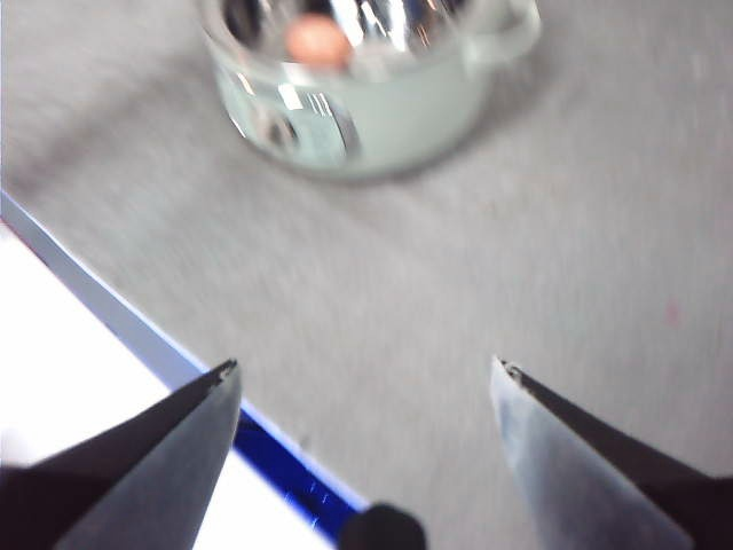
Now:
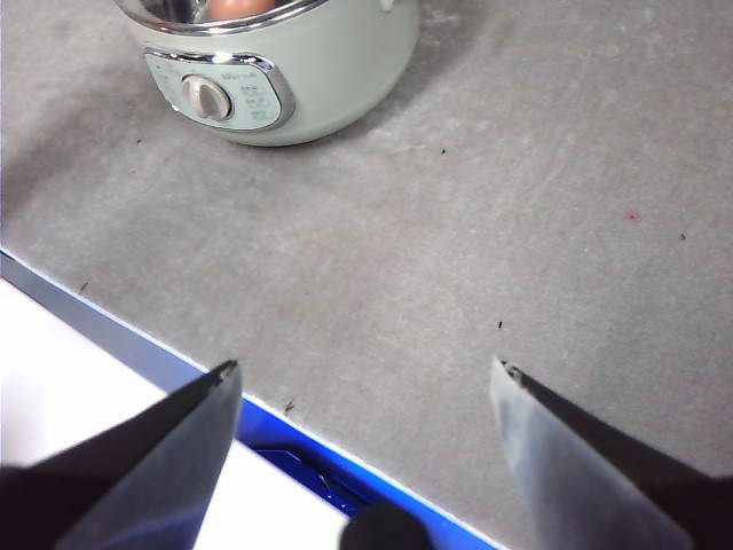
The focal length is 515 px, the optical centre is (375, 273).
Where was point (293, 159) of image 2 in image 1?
[343, 190]
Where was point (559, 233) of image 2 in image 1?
[594, 319]
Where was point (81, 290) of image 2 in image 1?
[117, 286]
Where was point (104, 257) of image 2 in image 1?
[143, 256]
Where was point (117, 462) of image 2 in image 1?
on the gripper
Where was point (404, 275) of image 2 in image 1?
[436, 332]
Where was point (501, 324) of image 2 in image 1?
hidden
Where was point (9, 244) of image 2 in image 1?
[48, 223]
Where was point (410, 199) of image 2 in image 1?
[452, 255]
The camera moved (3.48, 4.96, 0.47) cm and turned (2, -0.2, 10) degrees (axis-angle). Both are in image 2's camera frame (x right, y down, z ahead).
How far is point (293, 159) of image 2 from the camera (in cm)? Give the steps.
Match in image 1: (343, 190)
Lens distortion: small
Corrected for the turn = (343, 190) rotated by (-2, 0.2, -10) degrees = (333, 215)
Parallax in y = 215 - 159 = 56 px
Pixels from centre = 215 - 273 = -58 px
Depth = (focal length × move down - pixels from centre × move ahead) / parallax = (515 × 4.96 - (-58) × 0.47) / 56 = (2554.4 - (-27.26)) / 56 = 2581.66 / 56 = 46.1 cm
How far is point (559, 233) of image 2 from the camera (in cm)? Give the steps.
Match in image 1: (594, 319)
Lens distortion: small
Corrected for the turn = (594, 319) rotated by (-2, 0.2, -10) degrees = (603, 298)
Parallax in y = 298 - 233 = 65 px
Pixels from centre = 298 - 273 = 25 px
Depth = (focal length × move down - pixels from centre × move ahead) / parallax = (515 × 4.96 - 25 × 0.47) / 65 = (2554.4 - 11.75) / 65 = 2542.65 / 65 = 39.1 cm
